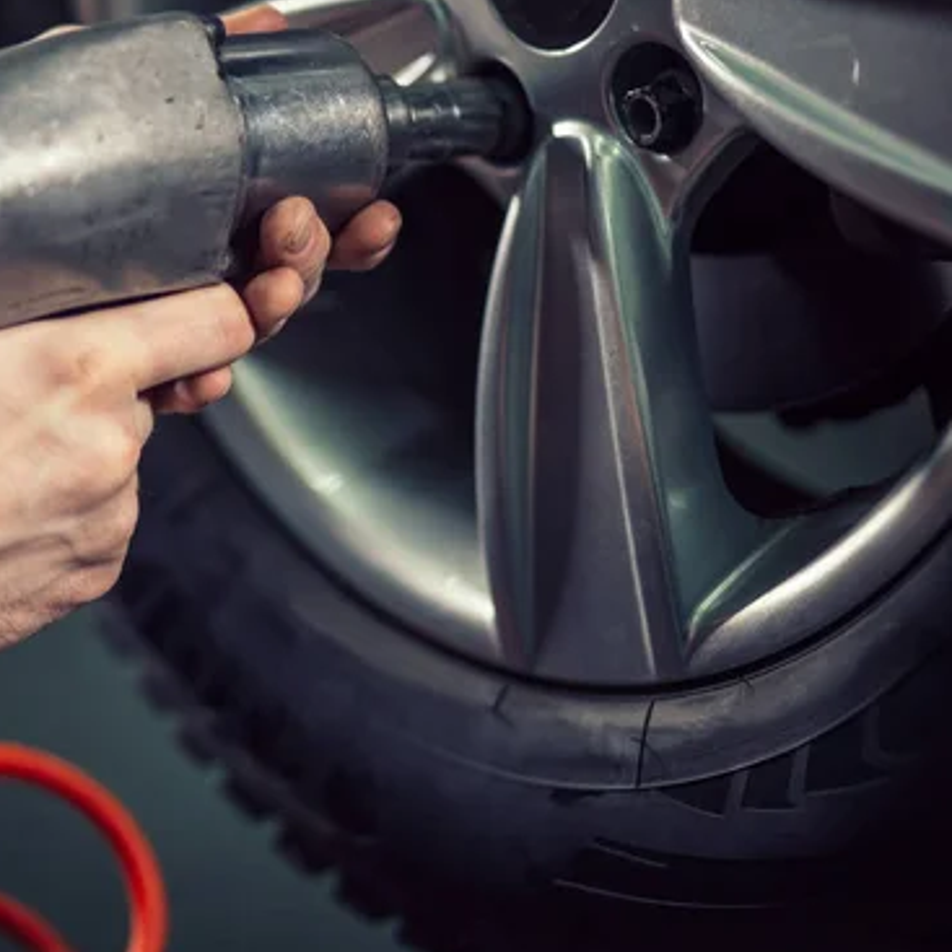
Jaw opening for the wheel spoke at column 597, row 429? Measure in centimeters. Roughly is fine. I'd say 7 cm.
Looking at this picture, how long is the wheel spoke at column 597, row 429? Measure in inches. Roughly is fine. My estimate is 7 in.
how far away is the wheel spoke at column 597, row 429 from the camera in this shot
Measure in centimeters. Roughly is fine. Depth: 103 cm.
